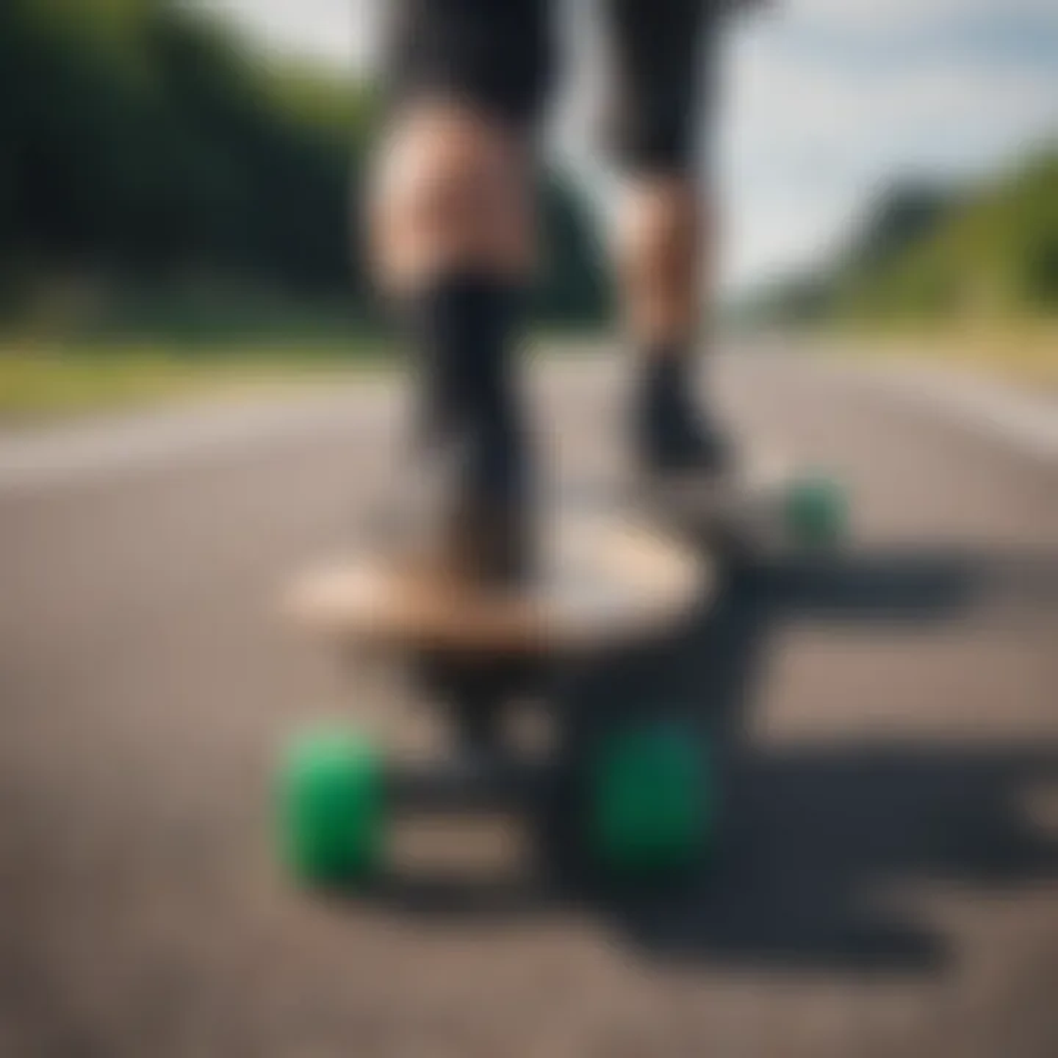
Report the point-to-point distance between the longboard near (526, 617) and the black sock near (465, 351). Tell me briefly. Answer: Close to 0.16 m.
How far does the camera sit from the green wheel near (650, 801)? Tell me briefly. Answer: 1.37 m from the camera.
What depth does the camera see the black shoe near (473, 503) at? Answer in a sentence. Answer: It's roughly 1.43 m from the lens.
